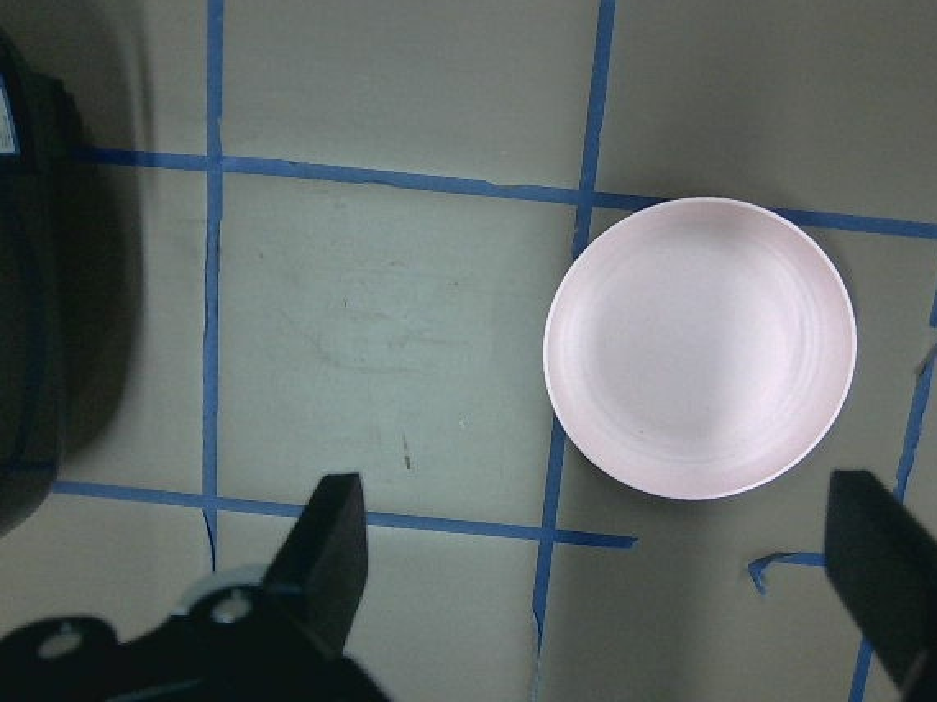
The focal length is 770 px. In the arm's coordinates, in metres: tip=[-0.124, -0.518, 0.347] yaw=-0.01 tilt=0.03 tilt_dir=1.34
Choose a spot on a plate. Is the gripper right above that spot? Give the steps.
Plate: pixel (701, 332)
Going straight down, the gripper lands at: (566, 276)
Gap right in the picture ≈ 0.089 m
Gap up in the picture ≈ -0.042 m
Picture right, in the arm's axes = (cos(yaw), sin(yaw)) = (cos(-0.01), sin(-0.01)) = (1.000, -0.010)
Picture up, in the arm's axes = (-sin(yaw), cos(yaw)) = (0.010, 1.000)
Move = gap right · picture right + gap up · picture up = 0.089 · (1.000, -0.010) + (-0.042) · (0.010, 1.000) = (0.089, -0.043) m
Target = tip + move = (-0.124, -0.518) + (0.089, -0.043) = (-0.035, -0.561) m
Distance to move = √(0.089² + (-0.043)²) = 0.099 m
Lined up (within 0.02 m)? 0.099 ≥ 0.02, so no
